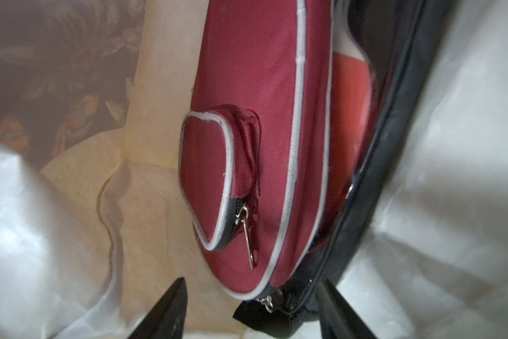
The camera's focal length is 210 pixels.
From the fingertips, how far forward (along the gripper axis) is the maroon case at pixel 255,111?
Answer:
Estimated 2.0 inches.
Gripper-to-maroon case at pixel 255,111 alignment offset, please.
Answer:
I'd say 0.1 inches left and 2.5 inches up.
